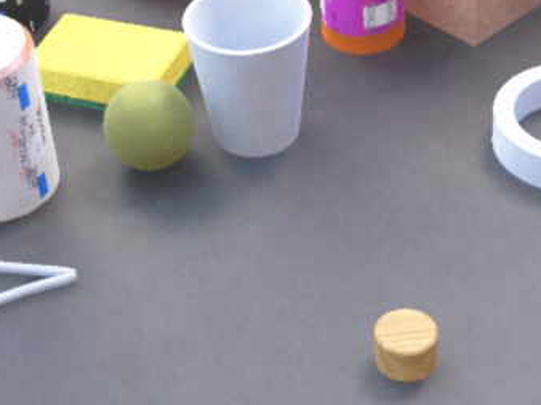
Relative to the camera, the ball at column 149, row 124 sits at a depth of 869 millimeters.
Behind the cylinder at column 405, row 344, at a greater camera distance, sits the sponge at column 108, row 60, by 195 millimeters.
Along the camera's viewing axis, the point at column 10, row 10 is 1003 millimeters out.
The camera sees the point at column 26, row 383 at a depth of 780 millimeters.
Seen from the camera, the point at column 300, row 32 lies at a depth of 858 millimeters.
